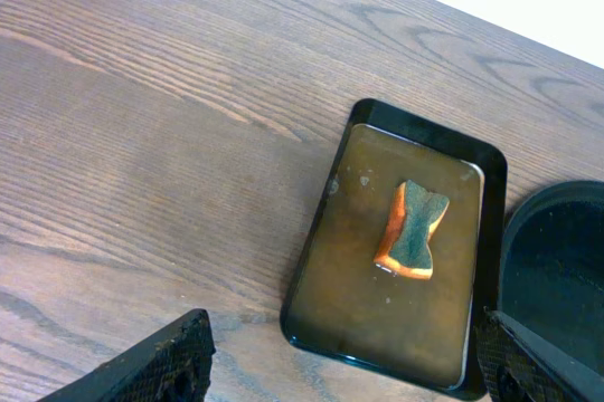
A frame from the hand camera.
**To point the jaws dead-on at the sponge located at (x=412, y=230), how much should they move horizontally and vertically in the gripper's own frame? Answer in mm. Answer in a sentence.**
The sideways and vertical offset from the gripper's axis to the sponge located at (x=412, y=230) is 64 mm to the right and 110 mm down.

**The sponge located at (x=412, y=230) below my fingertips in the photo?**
No.

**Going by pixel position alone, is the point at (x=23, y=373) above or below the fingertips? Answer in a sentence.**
The point at (x=23, y=373) appears below the fingertips in the image.

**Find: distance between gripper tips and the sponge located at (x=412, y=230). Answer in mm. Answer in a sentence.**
The gap from the gripper tips to the sponge located at (x=412, y=230) is around 269 mm.

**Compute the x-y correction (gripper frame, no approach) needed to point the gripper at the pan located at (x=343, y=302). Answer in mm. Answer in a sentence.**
To center the pan located at (x=343, y=302) on the tool axis, the gripper moves 2 mm to the left and 161 mm down.

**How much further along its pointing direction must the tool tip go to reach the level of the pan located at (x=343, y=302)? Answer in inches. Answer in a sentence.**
Only counting the approach direction, the pan located at (x=343, y=302) is forward of the fingertip plane by 7.6 in.

